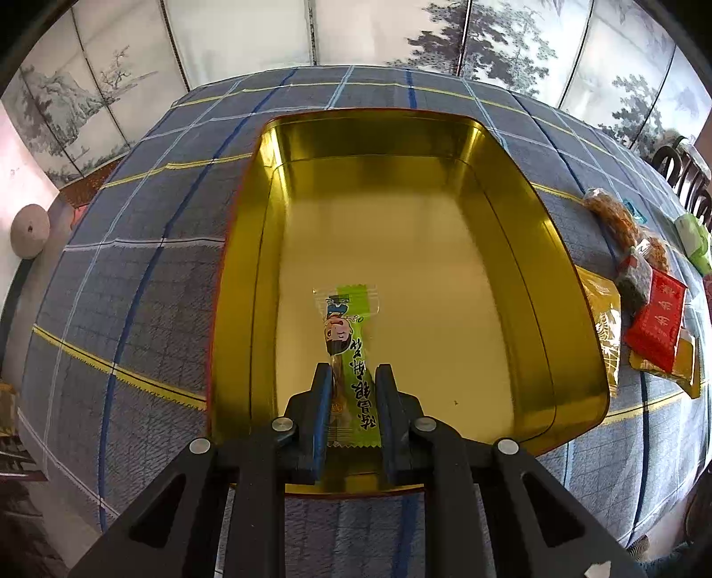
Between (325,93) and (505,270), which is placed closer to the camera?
(505,270)

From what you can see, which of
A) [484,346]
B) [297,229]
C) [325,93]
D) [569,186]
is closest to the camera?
[484,346]

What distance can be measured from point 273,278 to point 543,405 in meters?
0.18

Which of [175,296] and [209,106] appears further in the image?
[209,106]

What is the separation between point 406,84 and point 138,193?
0.40 meters

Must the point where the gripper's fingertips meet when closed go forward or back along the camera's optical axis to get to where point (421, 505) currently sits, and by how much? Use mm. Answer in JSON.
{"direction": "back", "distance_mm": 24}

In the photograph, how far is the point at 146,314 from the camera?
152mm

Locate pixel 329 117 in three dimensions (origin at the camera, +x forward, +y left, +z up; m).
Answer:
(0.173, 0.019, 0.140)

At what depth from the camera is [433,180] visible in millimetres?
202

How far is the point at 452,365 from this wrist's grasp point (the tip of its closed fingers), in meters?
0.05

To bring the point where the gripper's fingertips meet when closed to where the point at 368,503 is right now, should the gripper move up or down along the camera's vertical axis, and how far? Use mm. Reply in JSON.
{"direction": "down", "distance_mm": 64}

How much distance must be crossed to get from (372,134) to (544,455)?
0.25 m

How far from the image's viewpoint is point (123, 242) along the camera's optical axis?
18.4cm

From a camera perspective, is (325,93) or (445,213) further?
(325,93)

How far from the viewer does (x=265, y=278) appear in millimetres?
158

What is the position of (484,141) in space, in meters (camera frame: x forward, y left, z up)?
(0.165, -0.099, 0.122)

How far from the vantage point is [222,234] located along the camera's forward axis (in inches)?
7.09

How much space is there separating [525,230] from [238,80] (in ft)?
1.78

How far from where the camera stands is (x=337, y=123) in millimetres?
178

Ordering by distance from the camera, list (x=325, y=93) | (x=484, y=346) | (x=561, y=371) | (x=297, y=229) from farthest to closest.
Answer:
(x=325, y=93), (x=297, y=229), (x=484, y=346), (x=561, y=371)

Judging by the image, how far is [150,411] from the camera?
0.12 metres

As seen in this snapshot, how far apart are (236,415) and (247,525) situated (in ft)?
0.22

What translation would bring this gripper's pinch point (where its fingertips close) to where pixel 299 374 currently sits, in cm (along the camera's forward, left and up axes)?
(0.7, 2.9, -0.3)

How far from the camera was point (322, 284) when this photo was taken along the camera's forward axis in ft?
0.53

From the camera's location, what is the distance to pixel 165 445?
116 millimetres

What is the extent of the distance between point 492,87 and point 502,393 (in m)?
0.53

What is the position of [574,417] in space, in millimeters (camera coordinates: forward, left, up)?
(95, -109, -58)
